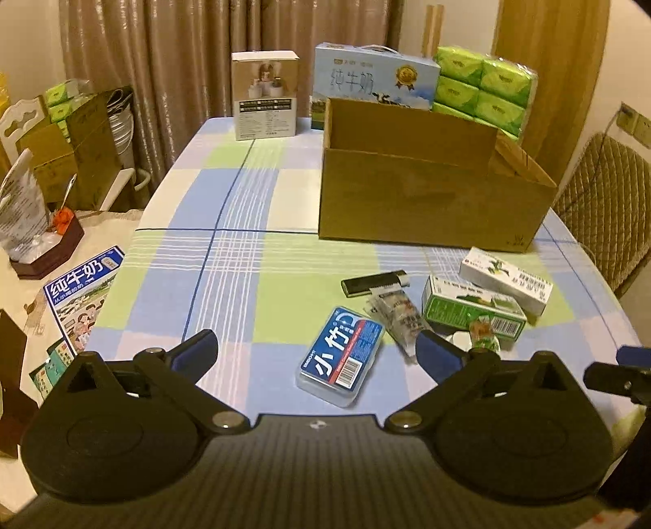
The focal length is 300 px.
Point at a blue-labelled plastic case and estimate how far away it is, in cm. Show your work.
Position in the image: (340, 357)
Edges: (314, 343), (370, 370)
Span in the image = √((370 - 314)² + (370 - 343)²) = 62 px
Actual span ≈ 5.3 cm
Depth = focal length · actual span / span in the image = 300 · 5.3 / 62 = 25.6 cm
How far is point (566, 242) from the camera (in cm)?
43.6
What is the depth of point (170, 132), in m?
1.384
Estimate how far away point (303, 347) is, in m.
0.283
